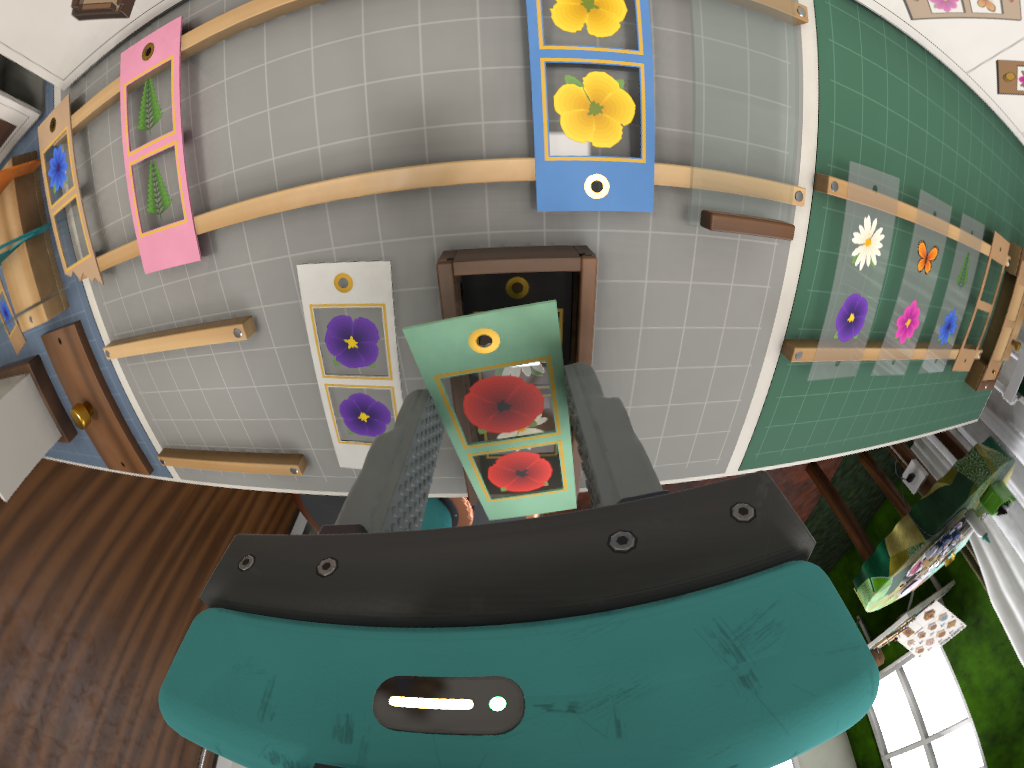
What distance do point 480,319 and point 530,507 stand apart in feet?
0.407

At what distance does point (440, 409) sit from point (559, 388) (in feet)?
0.152

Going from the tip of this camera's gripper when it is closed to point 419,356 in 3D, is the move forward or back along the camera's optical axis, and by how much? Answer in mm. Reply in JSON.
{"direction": "back", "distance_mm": 20}

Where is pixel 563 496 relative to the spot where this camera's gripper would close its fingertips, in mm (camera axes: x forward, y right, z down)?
(51, 31, 54)

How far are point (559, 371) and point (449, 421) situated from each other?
0.159 ft

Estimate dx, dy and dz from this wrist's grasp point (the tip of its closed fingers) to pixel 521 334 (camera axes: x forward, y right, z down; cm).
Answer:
(-2.3, 0.7, -2.2)

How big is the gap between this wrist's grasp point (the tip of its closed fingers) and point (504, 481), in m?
0.056

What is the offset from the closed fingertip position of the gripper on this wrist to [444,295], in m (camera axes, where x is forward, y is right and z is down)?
(0.009, -0.024, -0.043)

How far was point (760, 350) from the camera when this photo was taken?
20.4 centimetres

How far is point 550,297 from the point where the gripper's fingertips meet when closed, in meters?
0.058

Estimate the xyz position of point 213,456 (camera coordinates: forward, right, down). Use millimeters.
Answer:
(232, -220, 53)

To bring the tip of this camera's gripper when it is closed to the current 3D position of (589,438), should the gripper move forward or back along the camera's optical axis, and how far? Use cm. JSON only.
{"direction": "back", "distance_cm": 4.9}

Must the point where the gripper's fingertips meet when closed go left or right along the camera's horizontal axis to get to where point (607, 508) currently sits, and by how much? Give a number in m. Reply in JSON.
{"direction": "right", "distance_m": 0.020}

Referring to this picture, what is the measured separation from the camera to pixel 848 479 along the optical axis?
1.520 meters

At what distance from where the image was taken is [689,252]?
0.174 meters

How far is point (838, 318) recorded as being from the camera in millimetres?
178

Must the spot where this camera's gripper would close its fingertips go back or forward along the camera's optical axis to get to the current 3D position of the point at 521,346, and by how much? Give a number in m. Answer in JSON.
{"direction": "back", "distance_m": 0.020}

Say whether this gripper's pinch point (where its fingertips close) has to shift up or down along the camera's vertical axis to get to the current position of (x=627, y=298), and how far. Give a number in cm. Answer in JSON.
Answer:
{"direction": "up", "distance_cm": 4.8}

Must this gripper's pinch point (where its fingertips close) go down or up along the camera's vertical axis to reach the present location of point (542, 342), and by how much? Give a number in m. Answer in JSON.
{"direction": "up", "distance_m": 0.020}

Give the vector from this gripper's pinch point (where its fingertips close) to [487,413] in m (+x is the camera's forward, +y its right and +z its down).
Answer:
(0.003, -0.005, 0.006)
